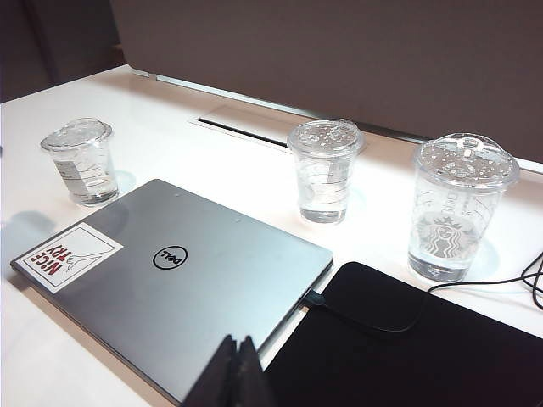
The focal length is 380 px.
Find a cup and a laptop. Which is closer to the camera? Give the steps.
Cup: at (464, 171), depth ≈ 36.5 cm
Laptop: at (166, 271), depth ≈ 44.5 cm
Comparison: 36.5 < 44.5
Closer: cup
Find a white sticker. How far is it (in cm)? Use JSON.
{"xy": [63, 259], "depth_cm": 47.0}
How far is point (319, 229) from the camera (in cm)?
53.0
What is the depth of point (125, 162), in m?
0.708
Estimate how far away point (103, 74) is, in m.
1.160
